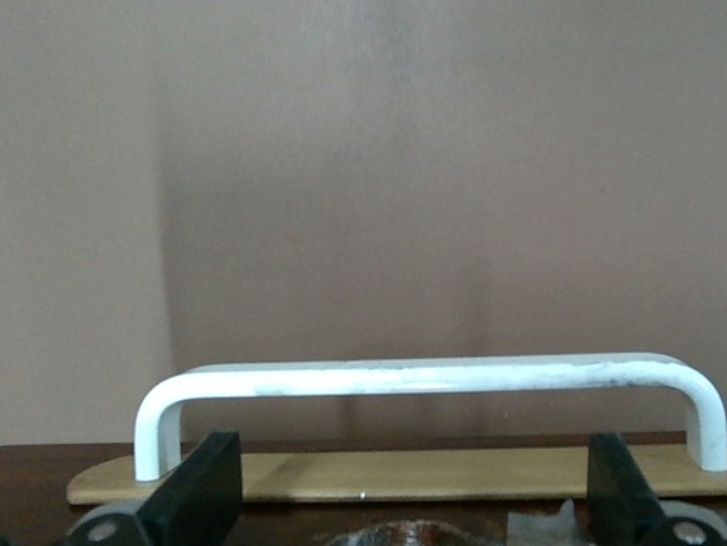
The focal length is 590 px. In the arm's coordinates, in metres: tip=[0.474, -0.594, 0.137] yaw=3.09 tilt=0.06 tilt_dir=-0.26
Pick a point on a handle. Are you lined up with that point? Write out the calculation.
Handle: pixel (429, 379)
Spot straight below the gripper: (448, 341)
Gap right in the image: about 0.003 m
Gap up in the image: about 0.021 m (measured in the arm's xy plane; from this camera angle, the point appears below the landing spot)
Image right, in the arm's axes = (cos(yaw), sin(yaw)) = (cos(3.09), sin(3.09)) = (-0.999, 0.052)
Image up, in the arm's axes = (-sin(yaw), cos(yaw)) = (-0.052, -0.999)
Move = gap right * image right + gap up * image up = 0.003 * (-0.999, 0.052) + 0.021 * (-0.052, -0.999) = (-0.004, -0.021) m
New position = tip + move = (0.474, -0.594) + (-0.004, -0.021) = (0.470, -0.615) m
Length of the move = sqrt((-0.004)^2 + (-0.021)^2) = 0.021 m
Lined up (within 0.02 m)? 0.021 >= 0.02, so no
